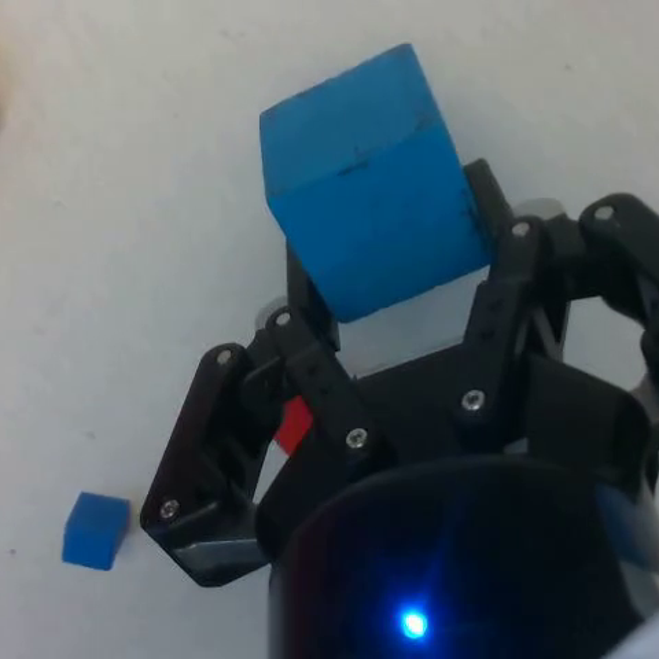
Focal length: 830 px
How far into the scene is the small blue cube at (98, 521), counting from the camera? About 472mm.
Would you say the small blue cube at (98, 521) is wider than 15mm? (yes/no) Yes
